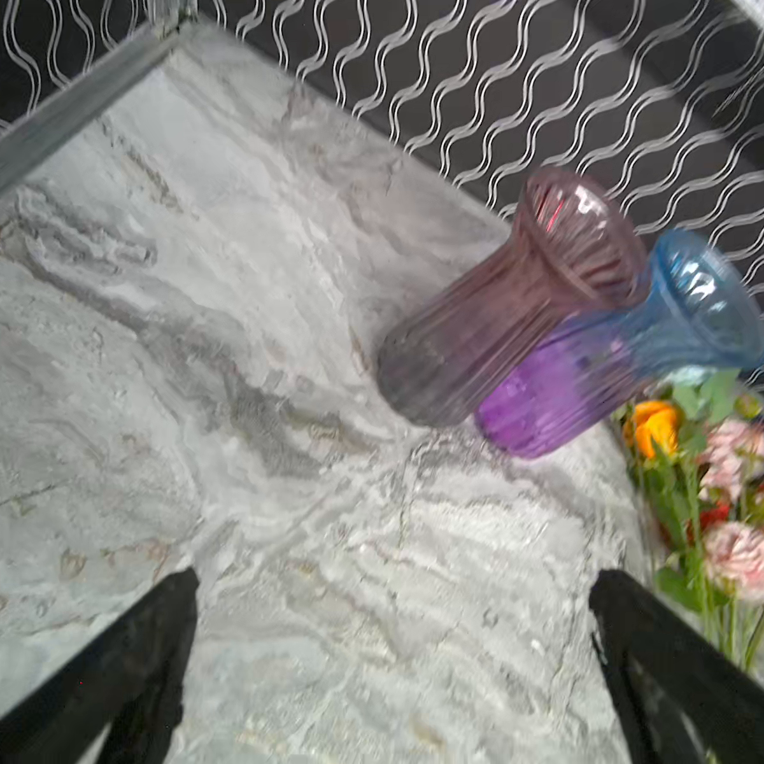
The left/right displacement of the maroon vase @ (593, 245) relative to the tool tip is 12.7 cm right.
Aiming the end effector at the maroon vase requires, in the camera image, a move up.
For the fingertips to be even with the maroon vase, the arm must advance 22.1 cm.
